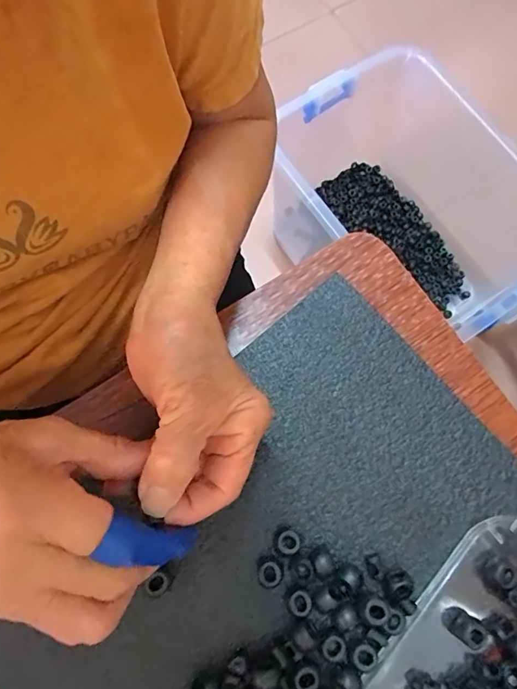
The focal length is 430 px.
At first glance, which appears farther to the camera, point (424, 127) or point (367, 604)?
point (424, 127)

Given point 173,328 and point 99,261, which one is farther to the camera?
point 99,261

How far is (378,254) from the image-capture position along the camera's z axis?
0.34 m

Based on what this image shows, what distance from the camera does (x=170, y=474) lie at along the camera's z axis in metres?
0.19

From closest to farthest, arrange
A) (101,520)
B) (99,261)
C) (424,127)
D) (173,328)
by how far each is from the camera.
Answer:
(101,520), (173,328), (99,261), (424,127)

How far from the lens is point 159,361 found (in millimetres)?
211

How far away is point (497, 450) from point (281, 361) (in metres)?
0.16

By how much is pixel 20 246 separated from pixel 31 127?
0.223 ft

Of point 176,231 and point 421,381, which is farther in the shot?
point 421,381

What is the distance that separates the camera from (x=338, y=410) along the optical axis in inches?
11.52

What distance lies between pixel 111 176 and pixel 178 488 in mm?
181

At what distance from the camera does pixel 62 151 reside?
0.744 ft

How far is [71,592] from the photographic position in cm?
17.8

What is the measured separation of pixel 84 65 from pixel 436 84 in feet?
2.39

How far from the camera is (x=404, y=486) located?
11.08 inches

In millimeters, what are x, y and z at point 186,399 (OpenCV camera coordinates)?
(-34, 27, 201)

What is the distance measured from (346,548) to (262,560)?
0.05 meters

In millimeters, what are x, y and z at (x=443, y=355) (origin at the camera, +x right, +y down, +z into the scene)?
(139, 9, 320)

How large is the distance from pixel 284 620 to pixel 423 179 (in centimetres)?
89.6

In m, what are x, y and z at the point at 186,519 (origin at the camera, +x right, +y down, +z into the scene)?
(-0.037, 0.090, 0.211)

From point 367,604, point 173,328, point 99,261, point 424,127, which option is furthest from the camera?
point 424,127

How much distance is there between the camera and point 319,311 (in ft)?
1.03

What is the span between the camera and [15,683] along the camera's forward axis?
238mm
